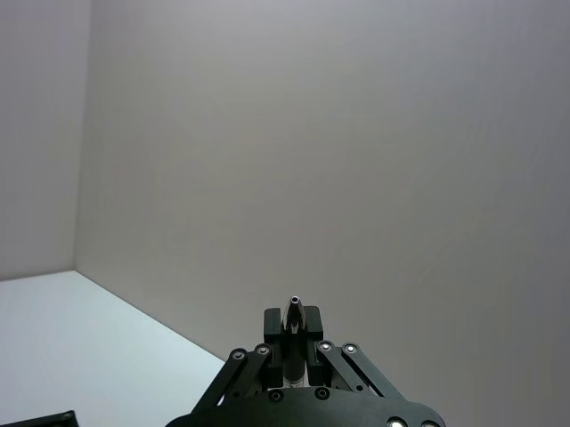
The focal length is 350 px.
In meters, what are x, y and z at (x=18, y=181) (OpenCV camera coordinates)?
(-0.546, -0.066, 0.715)

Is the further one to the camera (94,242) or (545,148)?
(94,242)

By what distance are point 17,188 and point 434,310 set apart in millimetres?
805

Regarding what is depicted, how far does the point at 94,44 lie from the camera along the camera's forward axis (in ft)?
2.437

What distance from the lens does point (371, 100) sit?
1.366 ft

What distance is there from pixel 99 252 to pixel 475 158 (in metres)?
0.771

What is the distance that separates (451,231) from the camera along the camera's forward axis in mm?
376

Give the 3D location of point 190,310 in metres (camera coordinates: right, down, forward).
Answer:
(-0.167, 0.174, 0.627)

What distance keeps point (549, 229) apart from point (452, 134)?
0.129 meters

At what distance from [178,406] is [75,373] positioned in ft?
0.543

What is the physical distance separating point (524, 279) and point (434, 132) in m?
0.173

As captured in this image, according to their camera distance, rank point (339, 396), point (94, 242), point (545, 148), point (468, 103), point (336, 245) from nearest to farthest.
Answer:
point (339, 396), point (545, 148), point (468, 103), point (336, 245), point (94, 242)

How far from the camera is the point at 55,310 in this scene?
653 mm

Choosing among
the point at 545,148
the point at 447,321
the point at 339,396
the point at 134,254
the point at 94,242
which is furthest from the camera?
the point at 94,242

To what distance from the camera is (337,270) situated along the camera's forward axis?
1.504 ft

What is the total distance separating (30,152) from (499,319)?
0.860m

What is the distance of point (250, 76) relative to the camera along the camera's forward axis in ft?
1.690

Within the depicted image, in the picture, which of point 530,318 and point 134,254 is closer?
point 530,318

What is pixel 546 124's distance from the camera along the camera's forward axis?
32.2 cm

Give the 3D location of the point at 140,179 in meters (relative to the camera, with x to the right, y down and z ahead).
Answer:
(-0.280, -0.068, 0.684)

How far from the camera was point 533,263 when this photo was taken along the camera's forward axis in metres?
0.336

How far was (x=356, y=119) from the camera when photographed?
1.406ft

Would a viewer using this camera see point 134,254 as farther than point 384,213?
Yes
